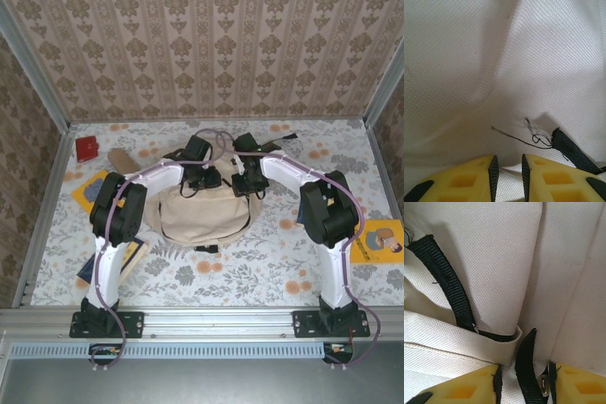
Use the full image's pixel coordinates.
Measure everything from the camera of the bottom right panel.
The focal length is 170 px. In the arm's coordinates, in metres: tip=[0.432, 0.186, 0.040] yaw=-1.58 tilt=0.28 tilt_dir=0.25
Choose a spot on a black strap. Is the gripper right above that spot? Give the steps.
Black strap: pixel (527, 368)
Where the gripper would land: (526, 371)
Offset right in the picture ≈ 0.001 m
Offset up in the picture ≈ 0.002 m
Picture right, in the arm's axes = (cos(yaw), sin(yaw)) = (cos(-1.58), sin(-1.58)) = (-0.009, -1.000)
Picture up, in the arm's axes = (-sin(yaw), cos(yaw)) = (1.000, -0.009)
Move = offset right × picture right + offset up × picture up = 0.001 × (-0.009, -1.000) + 0.002 × (1.000, -0.009) = (0.002, -0.001) m
Target = tip + move = (0.432, 0.186) + (0.002, -0.001) = (0.434, 0.185) m
Length of the move = √(0.002² + (-0.001)²) = 0.002 m
Lined up (within 0.02 m)? 0.002 < 0.02, so yes
